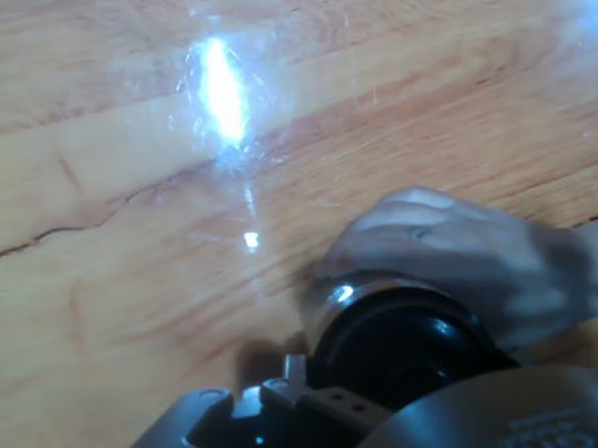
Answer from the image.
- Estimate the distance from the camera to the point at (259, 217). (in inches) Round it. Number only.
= 12
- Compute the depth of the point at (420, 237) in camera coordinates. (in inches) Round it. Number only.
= 11
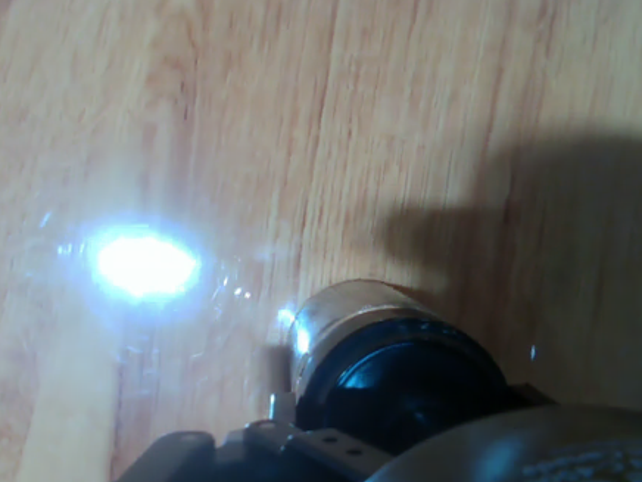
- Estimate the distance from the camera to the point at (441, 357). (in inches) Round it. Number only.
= 7
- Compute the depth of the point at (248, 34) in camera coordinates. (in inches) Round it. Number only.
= 12
